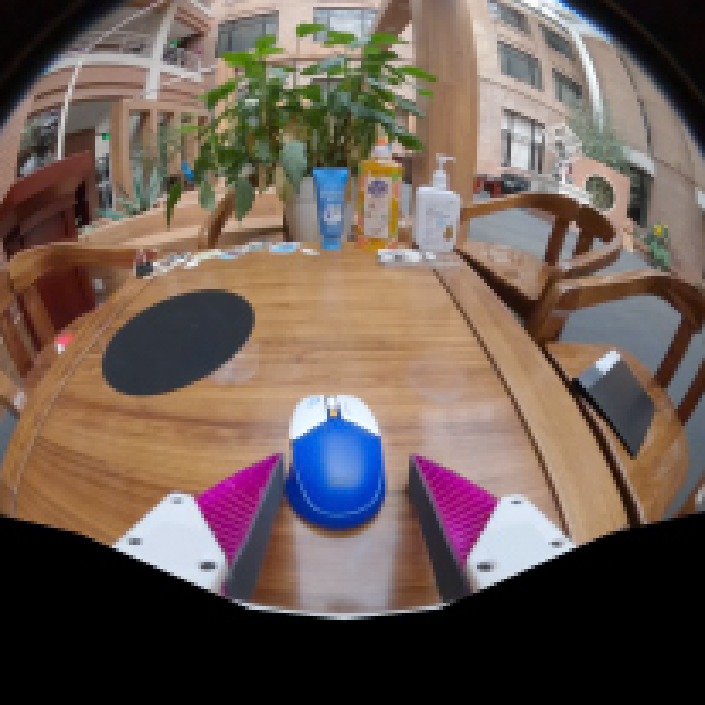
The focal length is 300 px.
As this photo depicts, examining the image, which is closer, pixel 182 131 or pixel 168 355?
pixel 168 355

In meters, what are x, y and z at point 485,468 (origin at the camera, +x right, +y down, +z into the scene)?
(0.101, 0.088, 0.198)

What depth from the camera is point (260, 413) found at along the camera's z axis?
23.7 cm

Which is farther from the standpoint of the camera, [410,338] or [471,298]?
[471,298]

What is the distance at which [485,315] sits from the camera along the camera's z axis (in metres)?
0.367

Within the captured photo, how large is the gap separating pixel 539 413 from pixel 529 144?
8.476 meters

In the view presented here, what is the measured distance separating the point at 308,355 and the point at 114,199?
580.1cm

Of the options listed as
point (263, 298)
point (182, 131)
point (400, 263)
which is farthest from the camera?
point (182, 131)

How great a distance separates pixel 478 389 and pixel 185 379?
0.931 ft

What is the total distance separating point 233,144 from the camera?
921mm

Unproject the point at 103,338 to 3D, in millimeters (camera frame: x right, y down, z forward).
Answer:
(-354, -19, 311)

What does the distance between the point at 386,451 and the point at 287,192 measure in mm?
872

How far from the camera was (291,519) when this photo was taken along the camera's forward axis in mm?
168

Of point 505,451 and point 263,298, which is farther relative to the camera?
point 263,298

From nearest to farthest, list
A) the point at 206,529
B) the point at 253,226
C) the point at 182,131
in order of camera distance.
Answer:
1. the point at 206,529
2. the point at 182,131
3. the point at 253,226

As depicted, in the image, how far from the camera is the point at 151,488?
0.551 ft

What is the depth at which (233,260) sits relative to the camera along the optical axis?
510 millimetres

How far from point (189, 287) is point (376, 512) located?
433 mm

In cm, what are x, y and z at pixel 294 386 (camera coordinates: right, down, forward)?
(-5.2, 3.1, 26.3)

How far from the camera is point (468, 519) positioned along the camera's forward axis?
0.309 feet

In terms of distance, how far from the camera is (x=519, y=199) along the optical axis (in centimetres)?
112.2

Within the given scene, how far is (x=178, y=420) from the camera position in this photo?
22.2 centimetres

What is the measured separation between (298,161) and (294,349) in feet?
2.026
